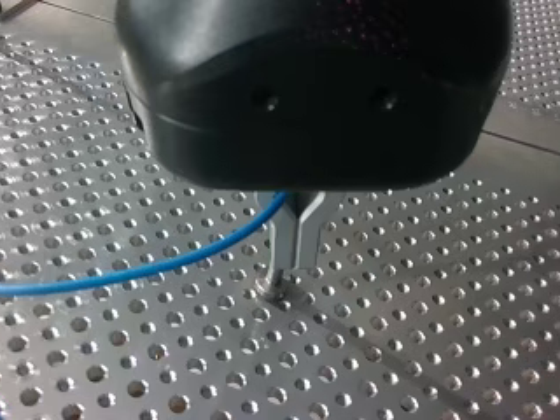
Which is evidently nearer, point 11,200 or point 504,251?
point 11,200

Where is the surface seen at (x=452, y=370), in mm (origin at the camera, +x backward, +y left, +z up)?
(-271, -87, -81)

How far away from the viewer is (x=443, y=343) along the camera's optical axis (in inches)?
11.09

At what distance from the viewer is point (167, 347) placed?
251 millimetres

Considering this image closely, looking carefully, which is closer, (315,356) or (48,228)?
(315,356)

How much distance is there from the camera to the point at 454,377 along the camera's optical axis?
0.27m

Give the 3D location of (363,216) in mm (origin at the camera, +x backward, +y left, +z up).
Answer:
(-345, -53, -4)

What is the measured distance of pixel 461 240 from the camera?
0.34 m

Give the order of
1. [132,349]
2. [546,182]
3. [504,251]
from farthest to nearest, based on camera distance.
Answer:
[546,182], [504,251], [132,349]

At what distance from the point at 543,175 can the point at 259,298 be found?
0.833 ft

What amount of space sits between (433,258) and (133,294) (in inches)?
7.00

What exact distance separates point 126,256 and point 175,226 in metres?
0.04

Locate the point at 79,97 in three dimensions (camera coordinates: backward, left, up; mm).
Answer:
(-382, 145, 82)

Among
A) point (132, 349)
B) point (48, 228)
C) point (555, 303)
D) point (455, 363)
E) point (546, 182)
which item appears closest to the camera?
point (132, 349)

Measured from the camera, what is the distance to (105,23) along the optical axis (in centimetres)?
46.3

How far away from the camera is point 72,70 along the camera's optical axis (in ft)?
1.32

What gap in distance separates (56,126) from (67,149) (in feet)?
0.09

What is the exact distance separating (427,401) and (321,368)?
2.06 inches

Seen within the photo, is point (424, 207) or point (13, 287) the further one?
point (424, 207)

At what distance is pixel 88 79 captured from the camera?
1.310 feet

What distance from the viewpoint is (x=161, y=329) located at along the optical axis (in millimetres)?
257

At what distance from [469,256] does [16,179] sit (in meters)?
0.28

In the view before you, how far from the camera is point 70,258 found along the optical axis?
27.9 cm
